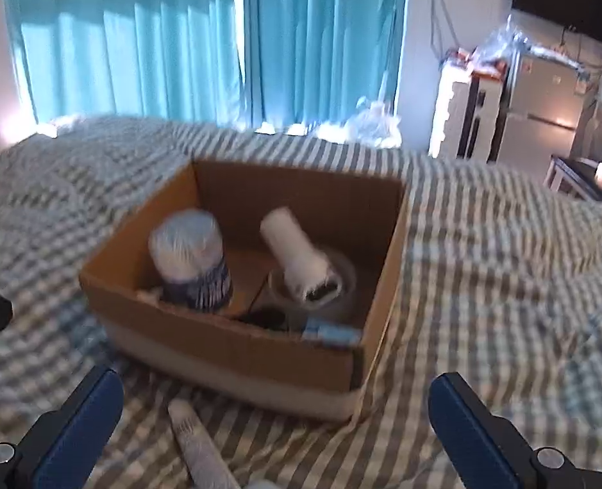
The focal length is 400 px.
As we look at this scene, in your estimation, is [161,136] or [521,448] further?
[161,136]

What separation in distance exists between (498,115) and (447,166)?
139.5cm

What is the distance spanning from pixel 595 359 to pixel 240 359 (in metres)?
0.329

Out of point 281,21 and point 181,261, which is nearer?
point 181,261

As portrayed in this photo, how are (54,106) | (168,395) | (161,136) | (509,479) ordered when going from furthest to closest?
1. (54,106)
2. (161,136)
3. (168,395)
4. (509,479)

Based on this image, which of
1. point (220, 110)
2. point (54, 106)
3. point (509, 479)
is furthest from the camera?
point (220, 110)

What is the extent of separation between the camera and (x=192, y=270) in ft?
1.062

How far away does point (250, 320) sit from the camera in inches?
12.22

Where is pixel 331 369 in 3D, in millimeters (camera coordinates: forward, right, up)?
(222, 18, -72)

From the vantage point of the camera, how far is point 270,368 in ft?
0.787

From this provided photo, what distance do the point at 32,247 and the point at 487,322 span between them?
0.464 metres

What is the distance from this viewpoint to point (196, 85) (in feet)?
5.711

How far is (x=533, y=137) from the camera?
1.661m

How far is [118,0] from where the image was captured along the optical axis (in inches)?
42.59

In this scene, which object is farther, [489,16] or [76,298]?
[489,16]

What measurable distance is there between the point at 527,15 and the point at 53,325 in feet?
7.620

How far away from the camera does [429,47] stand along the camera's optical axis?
191.6cm

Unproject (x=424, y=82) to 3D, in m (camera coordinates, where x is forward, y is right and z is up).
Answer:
(2.035, 0.706, 0.918)

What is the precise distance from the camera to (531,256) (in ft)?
1.407

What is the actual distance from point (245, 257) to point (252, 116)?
2186 millimetres

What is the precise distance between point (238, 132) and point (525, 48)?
163.6cm

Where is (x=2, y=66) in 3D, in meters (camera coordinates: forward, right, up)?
(0.686, -0.712, 0.445)

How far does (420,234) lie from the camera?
456mm
